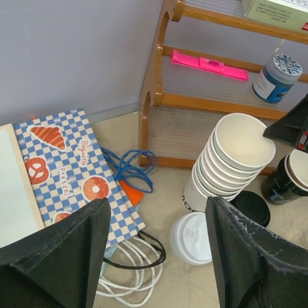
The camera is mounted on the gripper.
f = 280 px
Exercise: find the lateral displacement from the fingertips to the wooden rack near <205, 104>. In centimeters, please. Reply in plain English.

The arm's lateral step to align the jaws with the wooden rack near <205, 104> is 6.4 cm right.

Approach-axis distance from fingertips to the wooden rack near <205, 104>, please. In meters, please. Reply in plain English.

The along-axis distance from the fingertips to the wooden rack near <205, 104> works out to 0.308 m.

